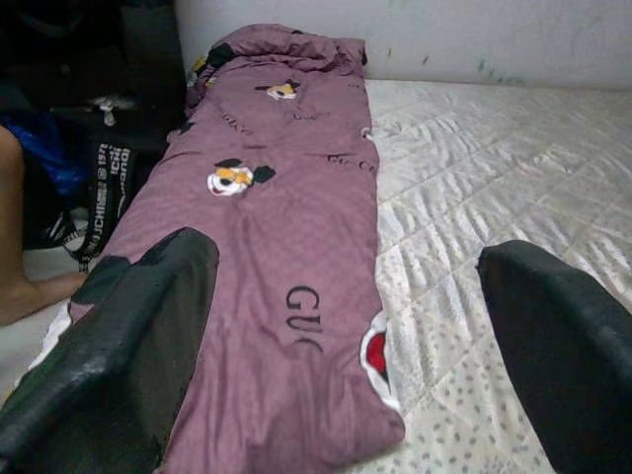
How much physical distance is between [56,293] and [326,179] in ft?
2.498

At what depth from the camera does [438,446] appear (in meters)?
0.404

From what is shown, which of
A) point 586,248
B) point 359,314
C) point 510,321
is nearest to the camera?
point 510,321

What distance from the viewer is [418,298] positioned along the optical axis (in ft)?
1.836

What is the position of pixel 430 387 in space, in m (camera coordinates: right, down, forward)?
(0.128, 0.172, 0.454)

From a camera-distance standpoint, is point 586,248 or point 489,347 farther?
point 586,248

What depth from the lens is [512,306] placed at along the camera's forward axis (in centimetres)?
8.8

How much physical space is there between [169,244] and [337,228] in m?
0.543

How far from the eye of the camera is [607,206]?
0.758 m

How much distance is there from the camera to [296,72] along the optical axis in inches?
46.63

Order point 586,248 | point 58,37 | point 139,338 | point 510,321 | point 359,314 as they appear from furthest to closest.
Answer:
point 58,37
point 586,248
point 359,314
point 510,321
point 139,338

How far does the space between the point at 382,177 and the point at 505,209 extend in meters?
0.236

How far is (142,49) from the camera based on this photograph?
3.342 feet

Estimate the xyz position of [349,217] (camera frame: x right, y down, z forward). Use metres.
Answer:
(0.053, -0.027, 0.650)

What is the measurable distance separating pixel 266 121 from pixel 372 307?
0.591 metres

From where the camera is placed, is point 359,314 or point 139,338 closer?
point 139,338

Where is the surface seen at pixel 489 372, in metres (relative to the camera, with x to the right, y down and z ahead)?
(0.202, 0.161, 0.471)

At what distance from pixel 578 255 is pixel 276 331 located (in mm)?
501

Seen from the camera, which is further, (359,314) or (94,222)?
(94,222)

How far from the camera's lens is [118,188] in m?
1.051

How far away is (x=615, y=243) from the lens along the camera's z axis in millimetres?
670

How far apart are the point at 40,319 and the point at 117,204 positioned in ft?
1.095

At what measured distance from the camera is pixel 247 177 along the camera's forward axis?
0.758 metres
